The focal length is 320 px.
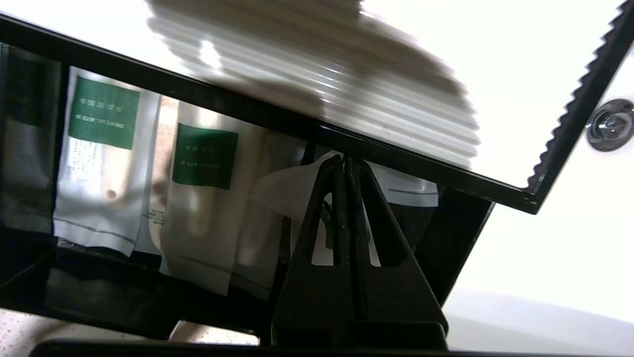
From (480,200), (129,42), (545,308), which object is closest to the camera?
(129,42)

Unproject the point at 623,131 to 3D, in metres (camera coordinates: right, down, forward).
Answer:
(0.330, -0.055, 0.339)

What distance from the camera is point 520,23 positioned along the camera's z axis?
109 mm

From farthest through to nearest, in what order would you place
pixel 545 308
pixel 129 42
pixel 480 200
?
pixel 545 308, pixel 480 200, pixel 129 42

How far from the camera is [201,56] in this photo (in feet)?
0.33

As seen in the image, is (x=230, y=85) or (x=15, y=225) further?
(x=15, y=225)

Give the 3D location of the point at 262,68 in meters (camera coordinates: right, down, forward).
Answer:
(-0.018, -0.037, 0.104)

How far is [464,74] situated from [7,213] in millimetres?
204

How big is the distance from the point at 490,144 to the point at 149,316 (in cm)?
16.9

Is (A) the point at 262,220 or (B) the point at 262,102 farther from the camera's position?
(A) the point at 262,220

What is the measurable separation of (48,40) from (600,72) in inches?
7.37

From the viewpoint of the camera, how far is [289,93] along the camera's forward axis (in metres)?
0.11

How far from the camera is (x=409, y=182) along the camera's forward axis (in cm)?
16.2

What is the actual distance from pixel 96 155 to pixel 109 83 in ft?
0.11

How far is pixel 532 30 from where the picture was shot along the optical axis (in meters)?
0.11

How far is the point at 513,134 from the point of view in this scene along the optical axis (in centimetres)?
12.0

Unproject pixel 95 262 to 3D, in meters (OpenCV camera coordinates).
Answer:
(-0.120, 0.043, 0.172)

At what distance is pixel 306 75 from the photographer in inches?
4.18

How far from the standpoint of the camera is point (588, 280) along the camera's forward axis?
1.250 ft

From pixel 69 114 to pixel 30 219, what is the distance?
0.06 m

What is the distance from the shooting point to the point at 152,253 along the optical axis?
0.569ft

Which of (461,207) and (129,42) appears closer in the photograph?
(129,42)
